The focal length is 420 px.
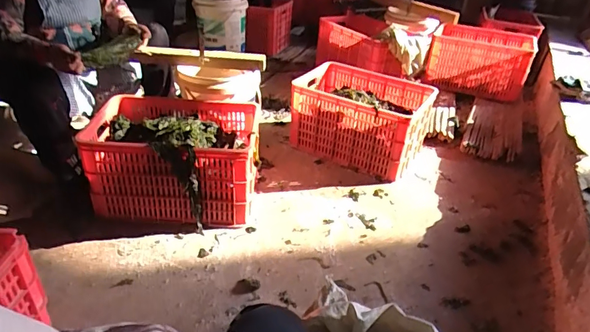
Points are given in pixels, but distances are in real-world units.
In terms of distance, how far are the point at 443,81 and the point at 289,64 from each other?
97.2 cm

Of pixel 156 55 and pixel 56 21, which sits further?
pixel 156 55

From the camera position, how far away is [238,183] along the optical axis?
134.7 cm

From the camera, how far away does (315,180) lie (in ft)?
5.741

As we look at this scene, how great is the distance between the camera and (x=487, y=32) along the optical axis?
8.486ft

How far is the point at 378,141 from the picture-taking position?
1.664 metres

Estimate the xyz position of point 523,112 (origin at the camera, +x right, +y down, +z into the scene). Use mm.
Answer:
(1235, -287, 2266)

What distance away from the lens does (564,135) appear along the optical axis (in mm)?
1775

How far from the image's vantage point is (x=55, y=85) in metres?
1.328

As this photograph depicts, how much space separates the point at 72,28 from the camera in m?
1.480

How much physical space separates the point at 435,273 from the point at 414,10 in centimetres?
165.1

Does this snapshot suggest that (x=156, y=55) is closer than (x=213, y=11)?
Yes

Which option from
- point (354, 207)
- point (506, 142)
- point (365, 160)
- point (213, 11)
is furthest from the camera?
point (213, 11)

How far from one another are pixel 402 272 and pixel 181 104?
3.180 feet

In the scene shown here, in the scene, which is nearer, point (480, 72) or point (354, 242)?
point (354, 242)

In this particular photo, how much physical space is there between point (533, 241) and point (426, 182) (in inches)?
17.42

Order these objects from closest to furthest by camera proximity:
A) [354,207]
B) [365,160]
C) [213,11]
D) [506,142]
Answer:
[354,207], [365,160], [506,142], [213,11]

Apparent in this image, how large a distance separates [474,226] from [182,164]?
1.047 meters

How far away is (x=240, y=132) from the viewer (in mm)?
1609

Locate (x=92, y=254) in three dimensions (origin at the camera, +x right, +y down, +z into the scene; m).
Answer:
(-0.619, 0.271, 1.280)

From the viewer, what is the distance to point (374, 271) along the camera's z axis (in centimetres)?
128.9

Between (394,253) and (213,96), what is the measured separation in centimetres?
84.1

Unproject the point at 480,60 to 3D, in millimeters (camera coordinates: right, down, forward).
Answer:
(1041, -593, 2345)
